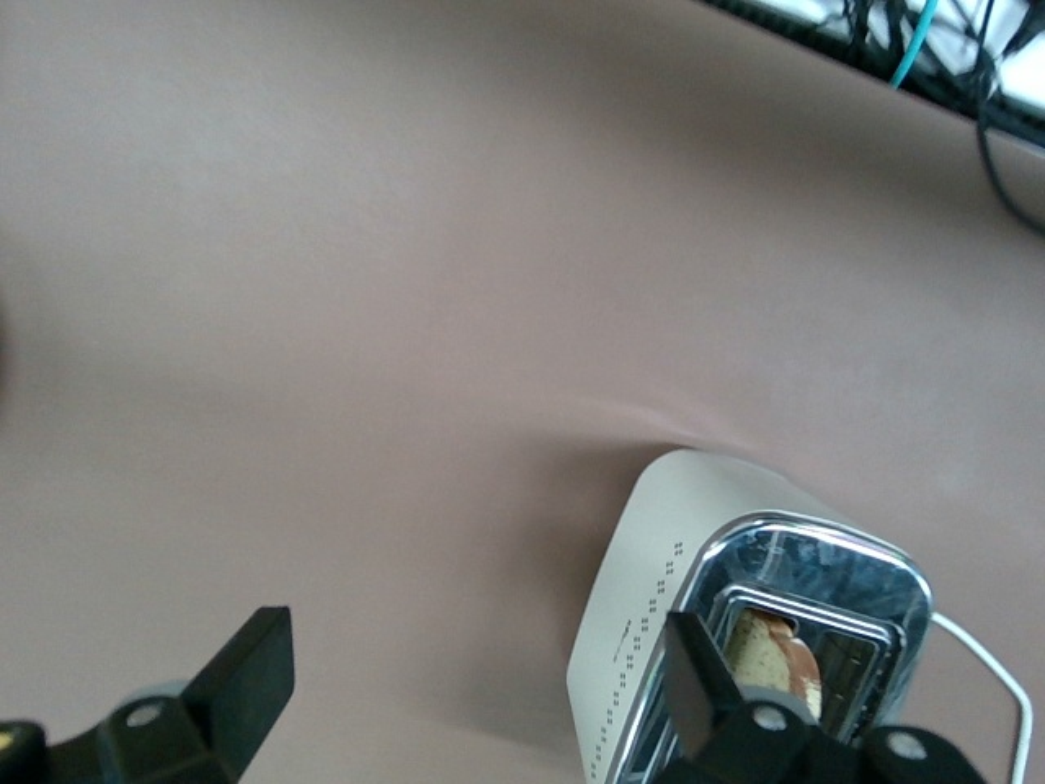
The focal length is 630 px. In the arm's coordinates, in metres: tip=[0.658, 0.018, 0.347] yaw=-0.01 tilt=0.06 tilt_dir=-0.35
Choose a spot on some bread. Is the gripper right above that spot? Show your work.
Bread: pixel (768, 649)
Spot straight below the gripper: (486, 411)
Error right in the picture: about 0.154 m
Error up in the picture: about -0.108 m
Picture right, in the arm's axes = (cos(yaw), sin(yaw)) = (cos(-0.01), sin(-0.01)) = (1.000, -0.010)
Picture up, in the arm's axes = (-sin(yaw), cos(yaw)) = (0.010, 1.000)
Move = error right * picture right + error up * picture up = 0.154 * (1.000, -0.010) + (-0.108) * (0.010, 1.000) = (0.153, -0.110) m
New position = tip + move = (0.658, 0.018) + (0.153, -0.110) = (0.811, -0.092) m
Distance to move = sqrt(0.153^2 + (-0.110)^2) = 0.188 m
Lined up (within 0.02 m)? 0.188 >= 0.02, so no
